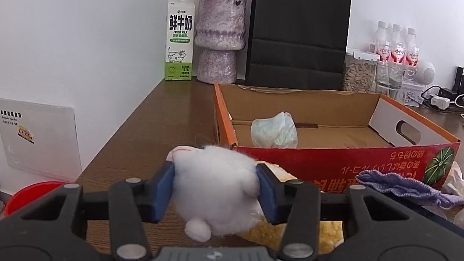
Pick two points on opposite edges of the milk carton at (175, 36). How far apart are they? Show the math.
Actual size ~ 6.9 cm
Edges: (166, 36), (192, 37)
Size in the image = sqrt((192 - 166)**2 + (37 - 36)**2) = 26 px
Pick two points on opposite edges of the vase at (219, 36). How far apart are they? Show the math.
Actual size ~ 12.5 cm
Edges: (195, 36), (244, 37)
Size in the image = sqrt((244 - 195)**2 + (37 - 36)**2) = 49 px
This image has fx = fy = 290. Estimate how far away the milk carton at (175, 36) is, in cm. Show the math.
Depth = focal length * actual size / size in the image = 290 * 6.9 / 26 = 77.0 cm
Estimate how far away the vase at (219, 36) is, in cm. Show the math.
Depth = focal length * actual size / size in the image = 290 * 12.5 / 49 = 74.0 cm
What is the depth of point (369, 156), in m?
0.267
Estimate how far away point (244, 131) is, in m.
0.464
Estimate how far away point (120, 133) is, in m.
0.429
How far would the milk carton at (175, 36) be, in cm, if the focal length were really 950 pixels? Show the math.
Depth = focal length * actual size / size in the image = 950 * 6.9 / 26 = 252.1 cm
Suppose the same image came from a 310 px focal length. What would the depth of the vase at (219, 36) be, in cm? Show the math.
Depth = focal length * actual size / size in the image = 310 * 12.5 / 49 = 79.1 cm
